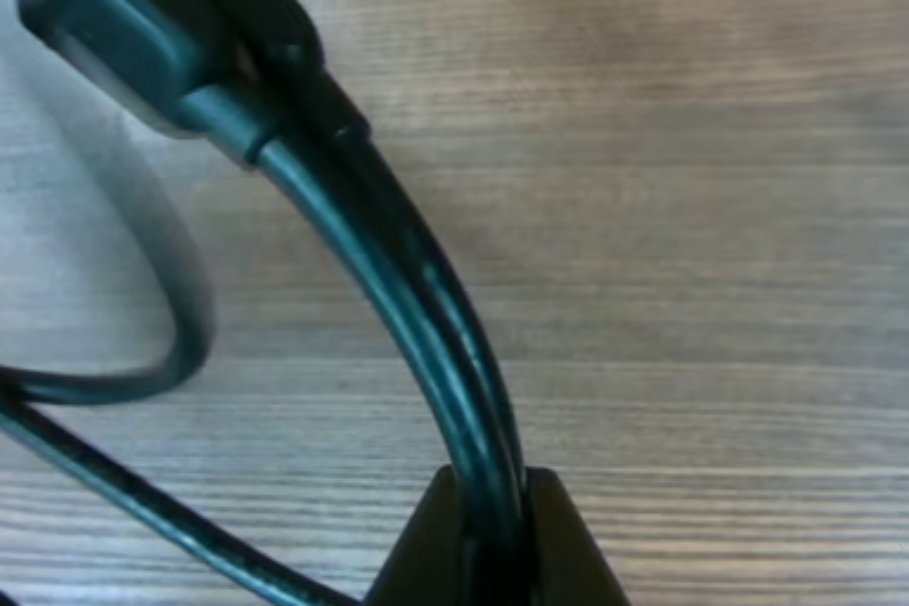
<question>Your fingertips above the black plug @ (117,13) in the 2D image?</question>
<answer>No.</answer>
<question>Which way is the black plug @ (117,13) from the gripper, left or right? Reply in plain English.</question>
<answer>In the photo, the black plug @ (117,13) is found to the left of the gripper.</answer>
